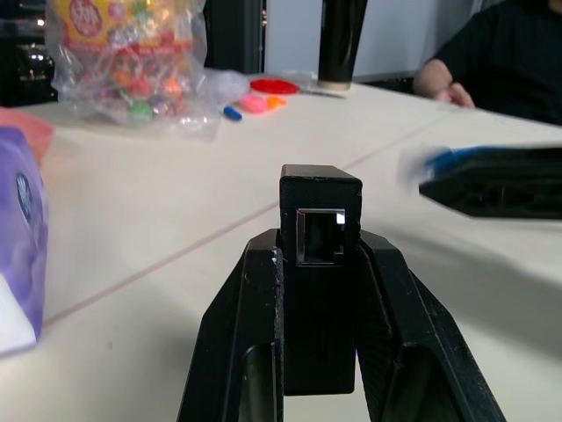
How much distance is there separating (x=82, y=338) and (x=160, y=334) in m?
0.034

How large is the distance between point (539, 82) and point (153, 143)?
94.2 centimetres

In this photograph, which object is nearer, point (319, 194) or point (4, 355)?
point (319, 194)

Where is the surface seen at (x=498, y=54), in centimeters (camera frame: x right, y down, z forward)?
(55.7, -40.7, 87.9)

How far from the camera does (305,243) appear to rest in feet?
0.277

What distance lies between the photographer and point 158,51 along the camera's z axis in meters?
0.372

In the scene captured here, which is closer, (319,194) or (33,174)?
(319,194)

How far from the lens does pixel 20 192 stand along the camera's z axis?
0.550 feet

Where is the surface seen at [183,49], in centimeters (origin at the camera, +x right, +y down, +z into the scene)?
(-11.3, -18.9, 39.8)

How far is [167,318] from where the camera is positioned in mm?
162

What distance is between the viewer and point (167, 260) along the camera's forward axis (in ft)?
0.649

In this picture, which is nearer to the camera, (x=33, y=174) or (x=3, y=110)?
(x=33, y=174)

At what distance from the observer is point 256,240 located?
8.8 cm

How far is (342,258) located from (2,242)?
0.133 meters

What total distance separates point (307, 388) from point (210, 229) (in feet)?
0.509

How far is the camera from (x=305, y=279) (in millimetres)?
83

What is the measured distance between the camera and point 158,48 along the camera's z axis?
0.370m

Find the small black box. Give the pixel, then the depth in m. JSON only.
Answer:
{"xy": [320, 265], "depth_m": 0.083}
